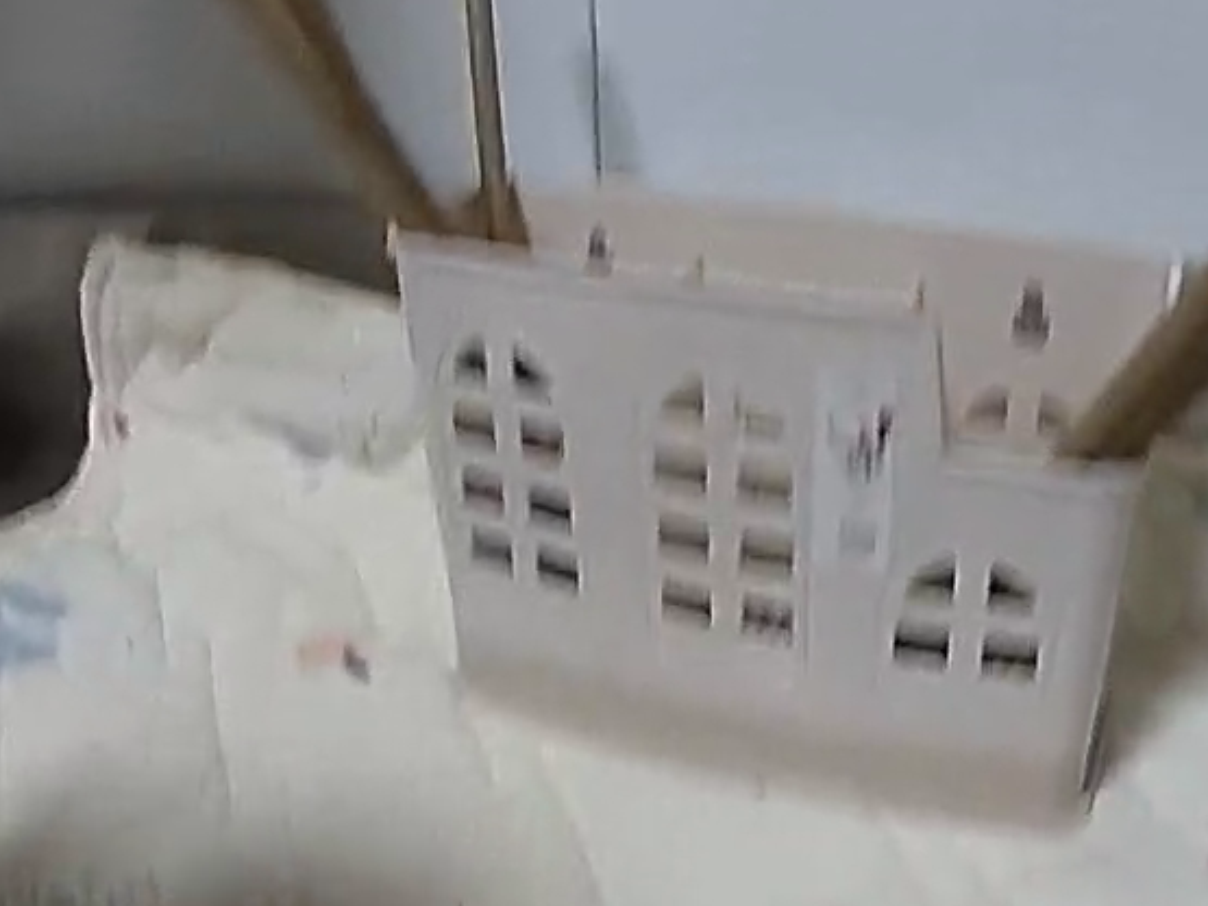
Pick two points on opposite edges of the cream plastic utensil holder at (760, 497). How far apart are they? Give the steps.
Actual size ~ 14.9 cm
Edges: (719, 759), (790, 213)
Size in pixels = sqrt((790 - 719)**2 + (759 - 213)**2) = 551 px
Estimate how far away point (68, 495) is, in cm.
48.4
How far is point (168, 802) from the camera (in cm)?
35.2
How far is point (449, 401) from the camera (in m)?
0.346
